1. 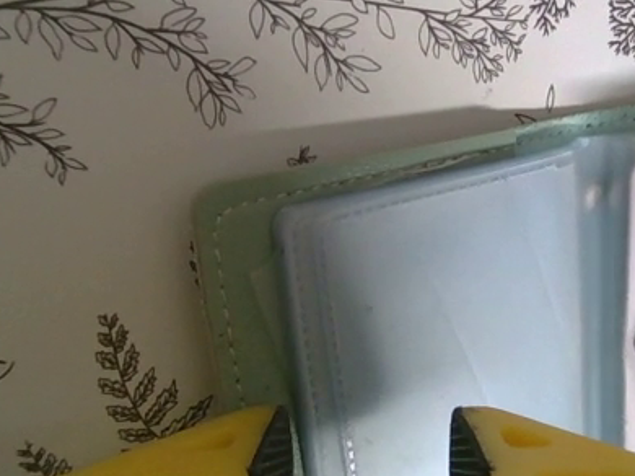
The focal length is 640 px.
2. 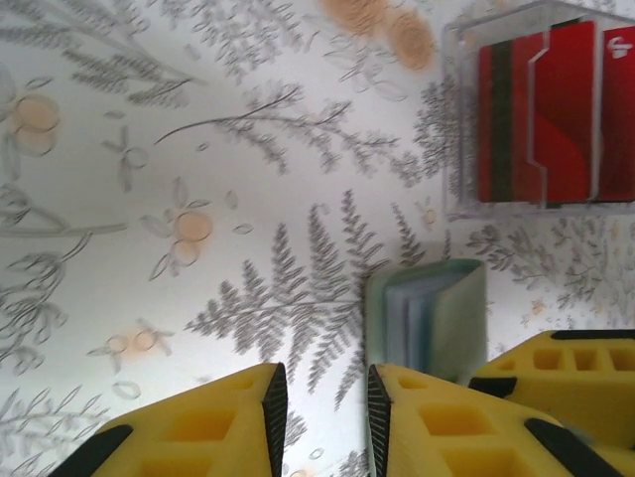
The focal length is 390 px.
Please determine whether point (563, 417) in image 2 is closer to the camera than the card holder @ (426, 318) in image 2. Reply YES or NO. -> YES
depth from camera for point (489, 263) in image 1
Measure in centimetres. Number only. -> 11.0
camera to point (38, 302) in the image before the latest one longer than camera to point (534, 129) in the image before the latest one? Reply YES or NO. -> NO
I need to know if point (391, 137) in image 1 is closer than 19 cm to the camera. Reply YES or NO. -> YES
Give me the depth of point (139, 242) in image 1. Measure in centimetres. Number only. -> 9.3
